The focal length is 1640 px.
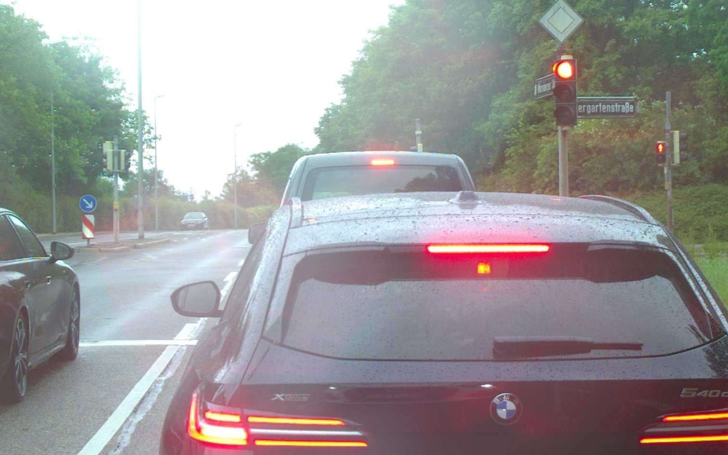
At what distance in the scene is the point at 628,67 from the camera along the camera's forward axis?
57.3 metres

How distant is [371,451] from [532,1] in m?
58.7

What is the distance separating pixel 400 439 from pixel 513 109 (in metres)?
56.2

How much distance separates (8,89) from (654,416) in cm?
7731

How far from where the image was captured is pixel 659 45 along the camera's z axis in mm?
58507

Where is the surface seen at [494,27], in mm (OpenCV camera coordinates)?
(5104, -7811, 64395)

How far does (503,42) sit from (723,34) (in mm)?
9568

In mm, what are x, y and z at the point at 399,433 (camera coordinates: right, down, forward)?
(88, 515, 4141)

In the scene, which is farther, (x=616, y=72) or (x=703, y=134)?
(x=616, y=72)

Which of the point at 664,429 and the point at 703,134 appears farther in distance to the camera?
the point at 703,134

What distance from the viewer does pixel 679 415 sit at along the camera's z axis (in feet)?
13.6

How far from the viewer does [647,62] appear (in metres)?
61.4

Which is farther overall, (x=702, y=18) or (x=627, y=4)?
(x=627, y=4)

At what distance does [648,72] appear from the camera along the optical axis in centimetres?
5874

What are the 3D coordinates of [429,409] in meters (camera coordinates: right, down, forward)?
(0.17, 0.46, 4.18)

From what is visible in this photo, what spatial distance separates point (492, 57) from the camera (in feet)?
214

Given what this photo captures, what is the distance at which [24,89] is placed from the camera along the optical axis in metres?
78.6

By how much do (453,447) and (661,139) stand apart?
4692 centimetres

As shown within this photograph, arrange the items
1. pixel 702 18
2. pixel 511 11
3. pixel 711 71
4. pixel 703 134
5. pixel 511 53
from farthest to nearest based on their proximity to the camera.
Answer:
pixel 511 53 > pixel 511 11 > pixel 711 71 > pixel 702 18 > pixel 703 134

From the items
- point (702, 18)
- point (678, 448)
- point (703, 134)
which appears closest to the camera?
point (678, 448)

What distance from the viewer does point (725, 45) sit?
2319 inches

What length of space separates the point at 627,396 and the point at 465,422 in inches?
16.4

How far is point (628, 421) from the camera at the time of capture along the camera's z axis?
4.13 m
